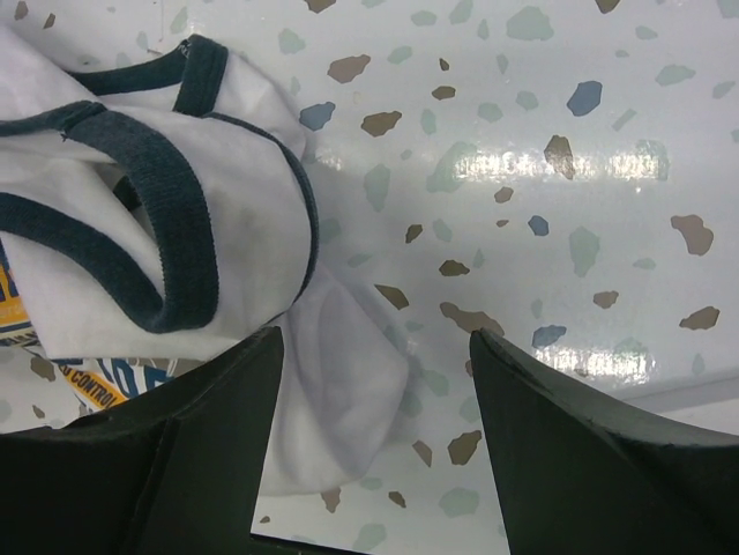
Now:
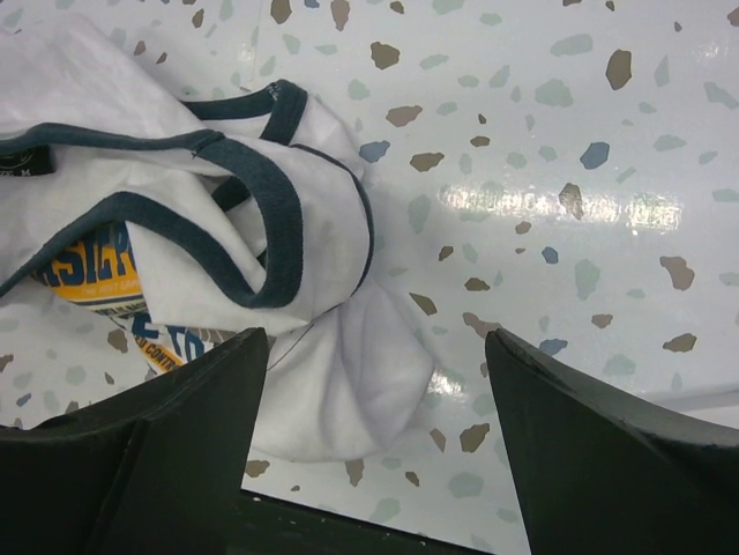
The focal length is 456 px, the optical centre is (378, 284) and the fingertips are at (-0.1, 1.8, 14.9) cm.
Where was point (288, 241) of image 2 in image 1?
[189, 244]
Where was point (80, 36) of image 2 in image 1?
out of view
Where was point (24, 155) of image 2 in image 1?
out of view
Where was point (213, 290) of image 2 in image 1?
[115, 311]
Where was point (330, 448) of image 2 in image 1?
[294, 480]
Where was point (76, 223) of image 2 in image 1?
out of view
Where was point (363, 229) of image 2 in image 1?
[300, 216]
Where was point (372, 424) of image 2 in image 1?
[341, 447]
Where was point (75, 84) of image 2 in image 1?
out of view
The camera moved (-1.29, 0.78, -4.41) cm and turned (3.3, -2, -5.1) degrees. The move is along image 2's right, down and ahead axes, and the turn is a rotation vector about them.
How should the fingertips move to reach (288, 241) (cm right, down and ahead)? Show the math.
Same point in image 1: (189, 244)
Lens distortion: small
Without the rotation = (189, 244) rotated by (-3.3, 2, 5.1) degrees = (211, 255)
Parallax in x = 211 − 288 = -77 px
Pixels from centre = 211 − 378 = -167 px
Depth = (focal length × move right − pixels from centre × move ahead) / parallax = (456 × (-1.29) − (-167) × (-4.41)) / (-77) = (-588.24 − 736.47) / (-77) = -1324.71 / (-77) = 17.2 cm
Right of the camera = (x − centre x) × depth / focal length = (288 − 378) × 17.2 / 456 = -3.4 cm
Down from the camera = (y − centre y) × depth / focal length = (241 − 284) × 17.2 / 456 = -1.6 cm
From the fingertips = (right, down, depth) − fingertips = (-3.4, -1.6, 17.2) − (-0.1, 1.8, 14.9) = (-3.3, -3.4, 2.3) cm
Between the fingers? no
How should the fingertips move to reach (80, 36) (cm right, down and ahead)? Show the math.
Same point in image 1: out of view, so can't triangulate
Depth by eye ≈ 26.2 cm
Right of the camera ≈ -17.4 cm
Down from the camera ≈ -14.5 cm
From the fingertips = (right, down, depth) − fingertips = (-17.4, -14.5, 26.2) − (-0.1, 1.8, 14.9) = (-17.3, -16.3, 11.3) cm
Between the fingers? no
